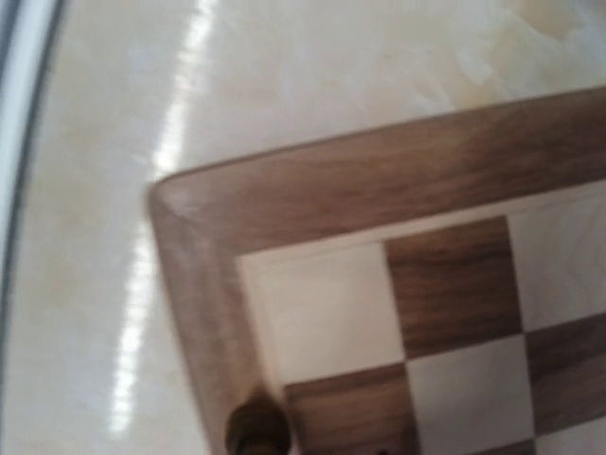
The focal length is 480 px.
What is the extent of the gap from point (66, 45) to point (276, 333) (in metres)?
0.103

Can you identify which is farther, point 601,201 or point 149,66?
point 149,66

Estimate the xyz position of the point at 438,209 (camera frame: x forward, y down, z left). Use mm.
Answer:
(109, -4, -32)

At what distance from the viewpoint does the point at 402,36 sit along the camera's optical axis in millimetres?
128

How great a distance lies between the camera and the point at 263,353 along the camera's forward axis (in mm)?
114

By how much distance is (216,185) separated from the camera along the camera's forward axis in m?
0.110

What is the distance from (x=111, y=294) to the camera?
13.9 centimetres

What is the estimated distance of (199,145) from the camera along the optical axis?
0.436 feet

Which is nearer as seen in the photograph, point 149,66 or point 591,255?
point 591,255

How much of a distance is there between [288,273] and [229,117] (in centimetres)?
4.9

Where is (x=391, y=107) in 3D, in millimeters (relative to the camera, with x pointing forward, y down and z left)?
(130, -33, -26)

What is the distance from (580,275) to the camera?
0.358 feet

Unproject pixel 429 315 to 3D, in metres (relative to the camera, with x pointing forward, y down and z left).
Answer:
(0.112, 0.021, -0.031)

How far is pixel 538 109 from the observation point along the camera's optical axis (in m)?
0.106

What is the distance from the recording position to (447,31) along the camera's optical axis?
0.127 m

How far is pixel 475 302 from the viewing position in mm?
111

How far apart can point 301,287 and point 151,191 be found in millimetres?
42

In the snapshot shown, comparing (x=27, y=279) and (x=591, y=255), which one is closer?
(x=591, y=255)

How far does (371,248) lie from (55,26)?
113 millimetres

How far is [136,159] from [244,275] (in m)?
0.051

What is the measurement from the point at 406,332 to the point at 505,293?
26 mm
